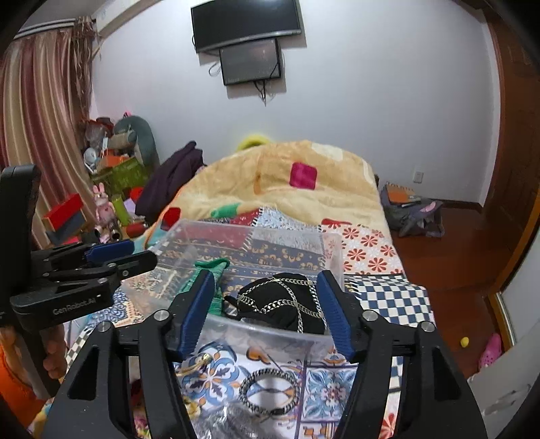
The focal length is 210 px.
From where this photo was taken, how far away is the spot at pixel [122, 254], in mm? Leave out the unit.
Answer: 184
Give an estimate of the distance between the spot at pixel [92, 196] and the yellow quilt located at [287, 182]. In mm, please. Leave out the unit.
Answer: 1709
